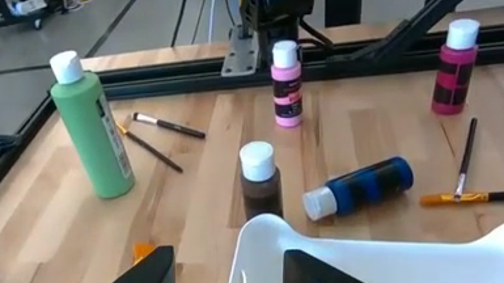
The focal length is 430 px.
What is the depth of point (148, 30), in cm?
316.7
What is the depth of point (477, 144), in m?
0.43
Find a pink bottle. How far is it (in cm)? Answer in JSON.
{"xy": [458, 51], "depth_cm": 43.4}
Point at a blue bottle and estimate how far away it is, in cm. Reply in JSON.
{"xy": [365, 186], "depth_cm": 38.3}
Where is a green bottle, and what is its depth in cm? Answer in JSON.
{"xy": [77, 94], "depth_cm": 40.6}
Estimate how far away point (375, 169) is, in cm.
39.0
